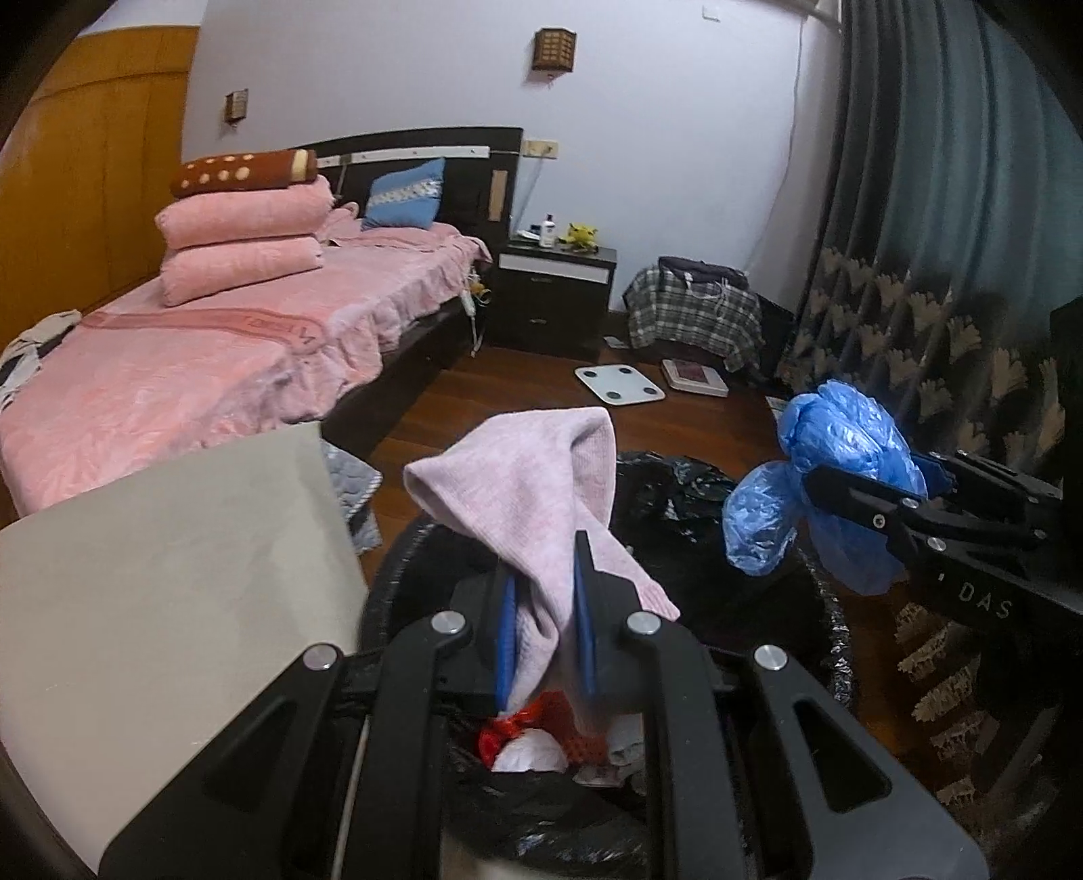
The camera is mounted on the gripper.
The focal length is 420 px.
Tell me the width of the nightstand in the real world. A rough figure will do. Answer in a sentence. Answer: In reality, the nightstand is 50 centimetres wide.
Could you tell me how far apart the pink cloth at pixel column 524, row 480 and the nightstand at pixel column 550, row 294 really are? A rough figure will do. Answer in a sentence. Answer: The real-world distance between the pink cloth at pixel column 524, row 480 and the nightstand at pixel column 550, row 294 is approximately 167 centimetres.
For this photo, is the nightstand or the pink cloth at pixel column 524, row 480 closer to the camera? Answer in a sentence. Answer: From the camera's viewpoint, the closer of the nightstand and the pink cloth at pixel column 524, row 480 is the pink cloth.
